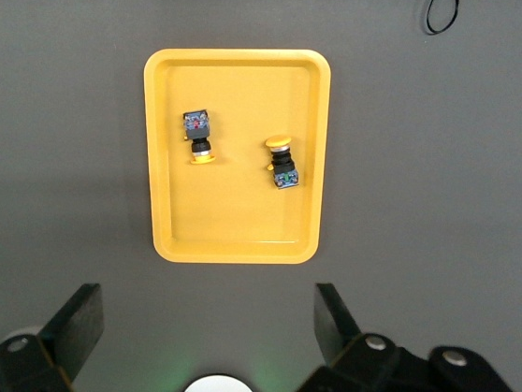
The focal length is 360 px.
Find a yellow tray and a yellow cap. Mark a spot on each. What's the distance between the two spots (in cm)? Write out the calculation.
Yellow tray: pixel (219, 211), depth: about 59.7 cm
Yellow cap: pixel (280, 139), depth: about 53.6 cm
Offset in the image plane: about 14.5 cm
Depth offset = 59.7 - 53.6 = 6.1 cm
Total distance = sqrt(offset in the image plane^2 + depth offset^2) = sqrt(14.5^2 + 6.1^2) = 15.7 cm
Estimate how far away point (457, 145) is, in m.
0.555
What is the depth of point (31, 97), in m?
0.559
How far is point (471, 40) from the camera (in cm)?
51.4
